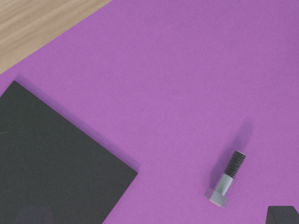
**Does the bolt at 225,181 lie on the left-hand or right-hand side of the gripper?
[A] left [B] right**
B

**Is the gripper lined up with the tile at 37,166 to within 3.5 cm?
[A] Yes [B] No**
B

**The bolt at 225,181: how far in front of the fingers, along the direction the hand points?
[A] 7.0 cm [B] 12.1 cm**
A

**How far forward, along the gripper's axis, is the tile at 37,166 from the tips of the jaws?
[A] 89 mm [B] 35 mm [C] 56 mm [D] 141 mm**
A

